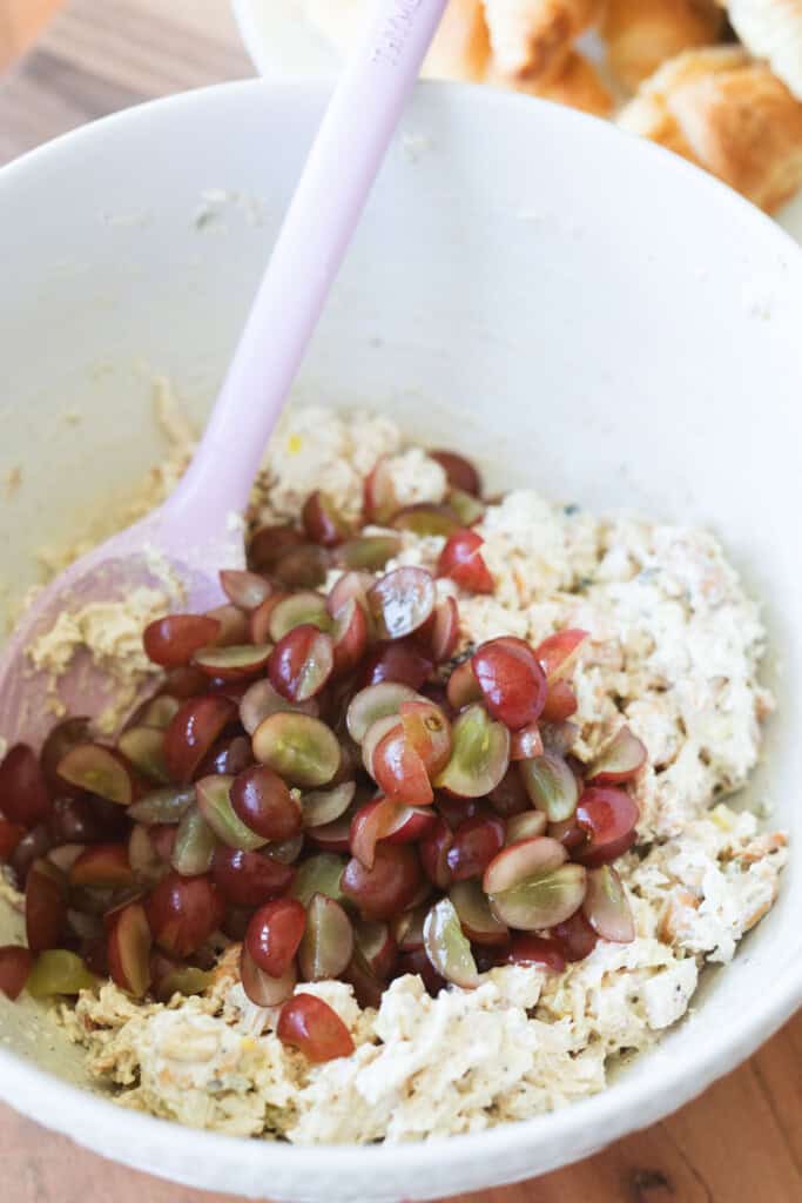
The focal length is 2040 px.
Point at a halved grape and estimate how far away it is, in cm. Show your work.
Location: (541, 899)
Opposite edges: (496, 915), (586, 881)
Apparent size = sqrt((586 - 496)^2 + (915 - 881)^2) = 96 px
True size: about 2.2 cm
Distance = focal length * true size / apparent size = 2040 * 2.2 / 96 = 46.8 cm
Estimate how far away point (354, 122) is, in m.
0.50
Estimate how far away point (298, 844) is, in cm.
48.2
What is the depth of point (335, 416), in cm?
57.5
